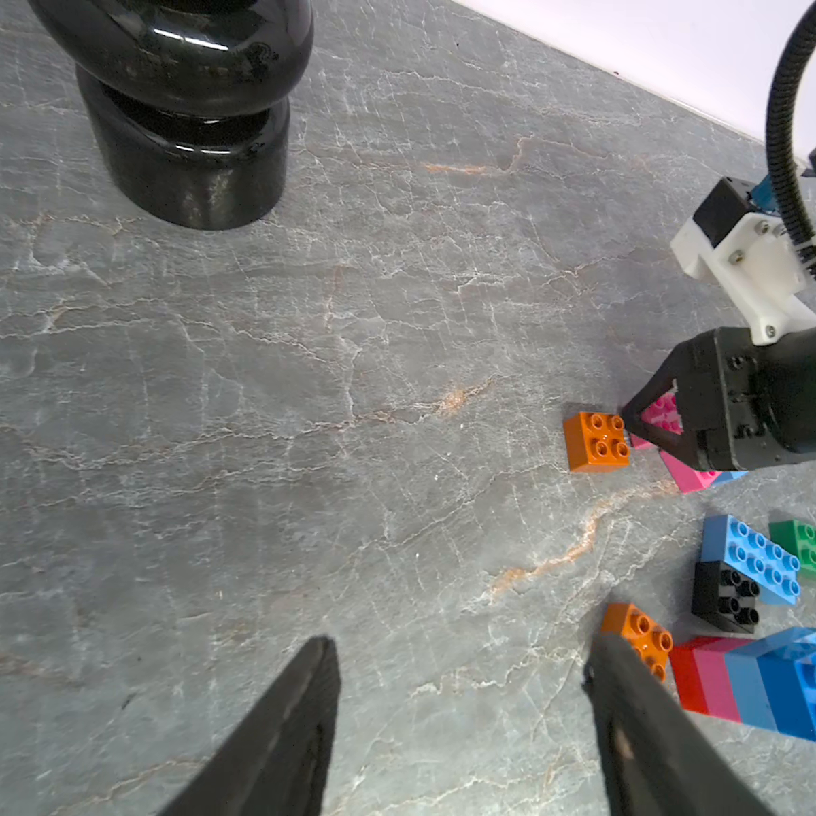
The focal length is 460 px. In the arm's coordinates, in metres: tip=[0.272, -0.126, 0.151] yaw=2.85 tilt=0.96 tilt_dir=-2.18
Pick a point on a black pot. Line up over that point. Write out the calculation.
Black pot: at (189, 69)
Spot straight below the gripper: (333, 640)
Gap right in the image ≈ -0.091 m
Gap up in the image ≈ 0.189 m
Image right, in the arm's axes = (cos(yaw), sin(yaw)) = (cos(2.85), sin(2.85)) = (-0.958, 0.287)
Image up, in the arm's axes = (-sin(yaw), cos(yaw)) = (-0.287, -0.958)
Move = gap right · image right + gap up · image up = -0.091 · (-0.958, 0.287) + 0.189 · (-0.287, -0.958) = (0.033, -0.207) m
New position = tip + move = (0.272, -0.126) + (0.033, -0.207) = (0.305, -0.333) m
Length of the move = √(0.033² + (-0.207)²) = 0.210 m
Lined up before moving (within 0.02 m)? 0.210 ≥ 0.02, so no
